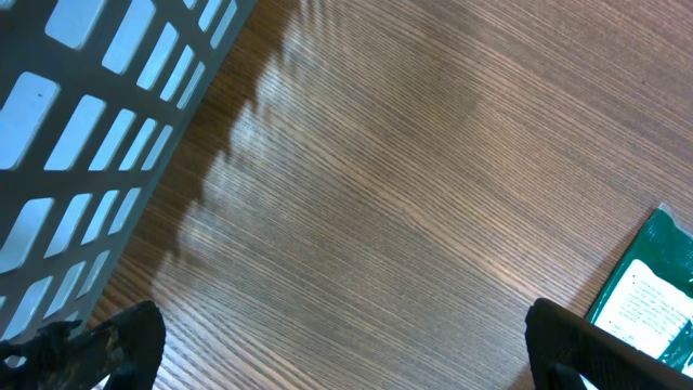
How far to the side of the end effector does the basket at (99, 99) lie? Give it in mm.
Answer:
101 millimetres to the left
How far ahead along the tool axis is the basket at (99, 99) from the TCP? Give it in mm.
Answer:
74 millimetres
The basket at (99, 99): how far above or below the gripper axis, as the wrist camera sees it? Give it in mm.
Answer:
45 millimetres up
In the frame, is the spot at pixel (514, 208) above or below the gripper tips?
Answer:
above
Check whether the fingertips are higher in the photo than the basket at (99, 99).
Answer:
no
